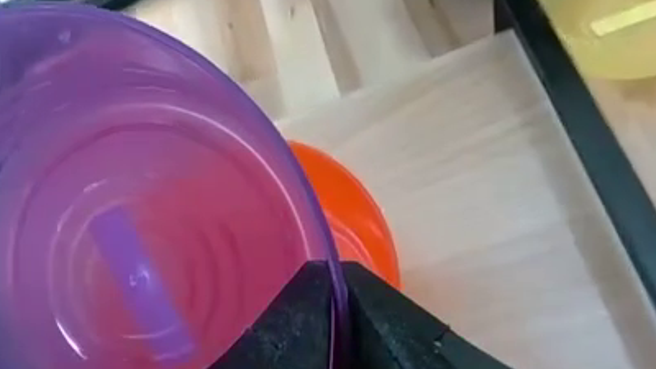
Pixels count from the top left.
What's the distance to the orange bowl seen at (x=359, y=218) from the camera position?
The camera is 18.0 cm from the orange bowl seen at (x=359, y=218).
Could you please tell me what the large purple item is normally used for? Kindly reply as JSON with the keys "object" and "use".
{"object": "purple bowl", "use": "holding or mixing food"}
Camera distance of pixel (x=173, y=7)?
Looks like 51.8 cm.
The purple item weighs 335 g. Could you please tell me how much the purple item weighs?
The purple item weighs 335 g.
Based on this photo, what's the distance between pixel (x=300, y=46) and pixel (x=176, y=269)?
It comes to 34.8 cm.
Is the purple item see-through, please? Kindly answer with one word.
Yes
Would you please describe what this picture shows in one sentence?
A black gripper is at the rim of a see-through purple bowl, with an orange bowl partly hidden behind it on a pale wooden surface and part of a yellow see-through item at the top right.
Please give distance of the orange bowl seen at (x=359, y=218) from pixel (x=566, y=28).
I get 27.6 cm.
